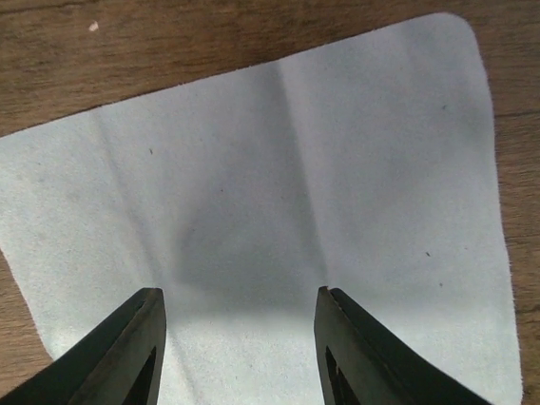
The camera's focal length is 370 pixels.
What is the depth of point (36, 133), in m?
0.099
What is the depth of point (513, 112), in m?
0.094
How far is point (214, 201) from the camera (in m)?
0.102
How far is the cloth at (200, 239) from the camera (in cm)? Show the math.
Physical size ~ 14.1 cm
Endpoints: (6, 261), (498, 206)
Size in the image = sqrt((498 - 6)**2 + (261 - 206)**2) = 495 px
Distance = focal length * physical size / size in the image = 370 * 14.1 / 495 = 10.5 cm
